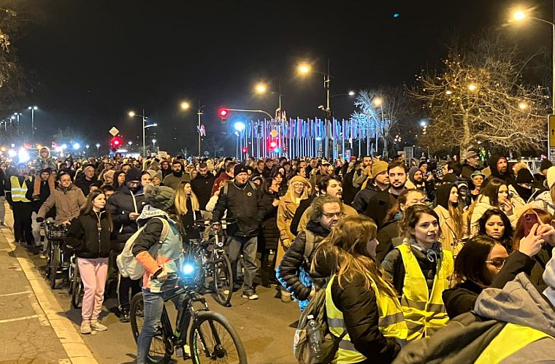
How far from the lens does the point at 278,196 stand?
11.5 meters

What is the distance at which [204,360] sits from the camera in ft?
19.0

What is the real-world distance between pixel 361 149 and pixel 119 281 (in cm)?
6452

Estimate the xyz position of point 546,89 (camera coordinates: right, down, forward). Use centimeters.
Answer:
(1890, -651, 4254)

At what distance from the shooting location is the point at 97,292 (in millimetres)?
8346

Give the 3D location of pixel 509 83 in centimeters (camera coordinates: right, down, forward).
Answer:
(1369, -582, 3581)

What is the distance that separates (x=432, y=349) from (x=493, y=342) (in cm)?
20

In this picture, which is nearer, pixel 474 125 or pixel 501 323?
pixel 501 323

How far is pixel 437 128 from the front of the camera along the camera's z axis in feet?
122

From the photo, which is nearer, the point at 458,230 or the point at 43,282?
the point at 458,230

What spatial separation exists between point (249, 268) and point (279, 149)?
151ft

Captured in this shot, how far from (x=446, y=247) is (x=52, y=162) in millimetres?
36542

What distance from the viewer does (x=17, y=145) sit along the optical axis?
78566 mm

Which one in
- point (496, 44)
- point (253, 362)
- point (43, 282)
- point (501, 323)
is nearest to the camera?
point (501, 323)

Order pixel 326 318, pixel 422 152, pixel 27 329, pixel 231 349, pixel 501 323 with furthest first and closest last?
pixel 422 152 → pixel 27 329 → pixel 231 349 → pixel 326 318 → pixel 501 323

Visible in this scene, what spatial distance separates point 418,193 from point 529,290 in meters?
4.39

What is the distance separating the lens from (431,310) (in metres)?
4.00

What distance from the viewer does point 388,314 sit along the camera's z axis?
12.4 ft

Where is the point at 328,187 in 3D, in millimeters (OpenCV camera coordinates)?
(746, 84, 8881)

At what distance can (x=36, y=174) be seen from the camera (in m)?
16.2

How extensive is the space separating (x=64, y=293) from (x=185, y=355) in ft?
15.4

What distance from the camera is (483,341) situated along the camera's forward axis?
2.06 metres

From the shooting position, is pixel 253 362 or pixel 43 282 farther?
pixel 43 282
